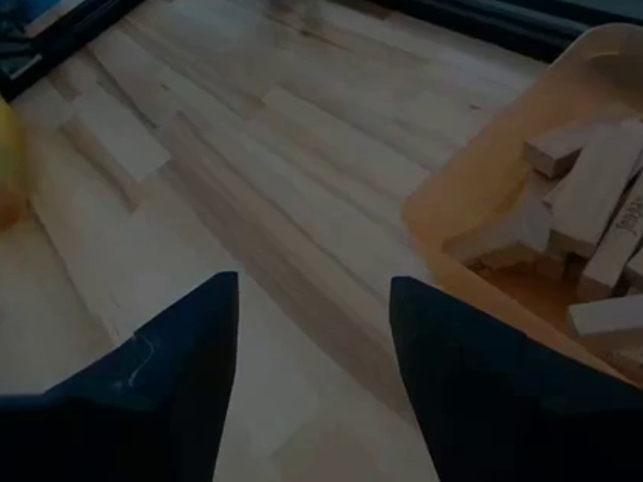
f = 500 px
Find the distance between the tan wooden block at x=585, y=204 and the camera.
25.2 cm.

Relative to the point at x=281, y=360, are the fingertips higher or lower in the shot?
Higher.

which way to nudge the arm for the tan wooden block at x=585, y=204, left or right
Right.

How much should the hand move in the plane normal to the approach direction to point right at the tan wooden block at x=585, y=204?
14.7 cm to the right; 3.1 cm down.

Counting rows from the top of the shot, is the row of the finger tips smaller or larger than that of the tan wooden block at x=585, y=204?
Larger.

